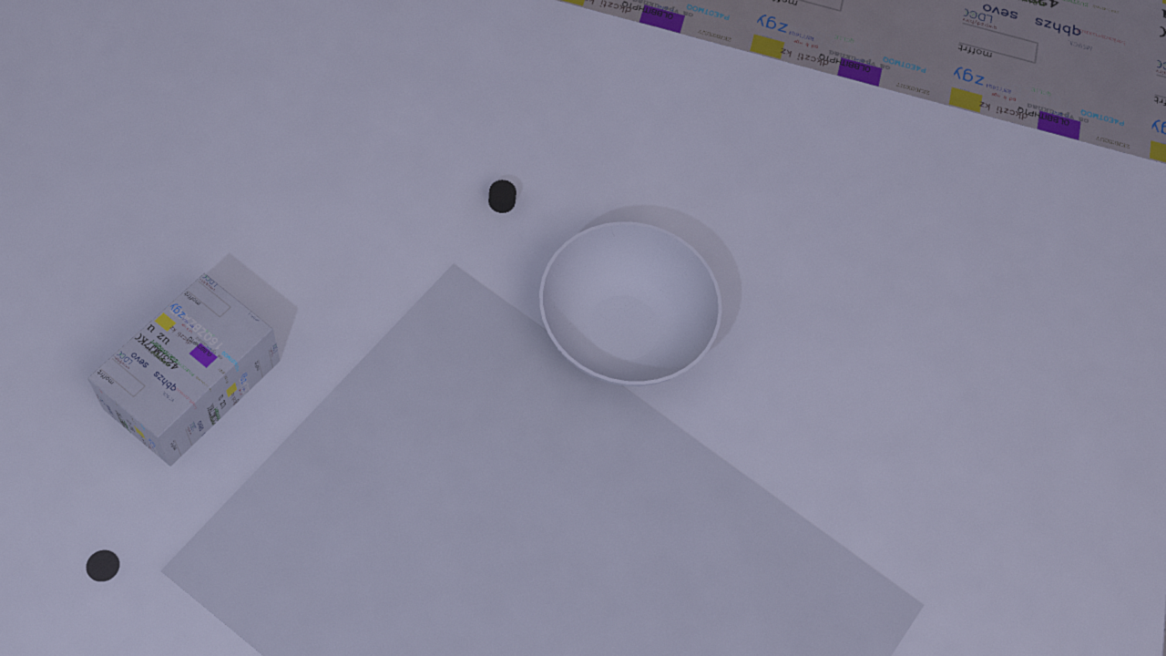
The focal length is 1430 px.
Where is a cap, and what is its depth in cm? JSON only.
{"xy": [502, 196], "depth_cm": 128.6}
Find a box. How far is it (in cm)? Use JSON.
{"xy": [186, 369], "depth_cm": 113.2}
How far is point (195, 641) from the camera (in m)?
1.100
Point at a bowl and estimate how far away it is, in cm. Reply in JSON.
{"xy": [630, 303], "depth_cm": 126.3}
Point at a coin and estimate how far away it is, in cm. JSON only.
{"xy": [102, 566], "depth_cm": 111.7}
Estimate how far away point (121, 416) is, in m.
1.144
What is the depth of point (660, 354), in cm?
124.1
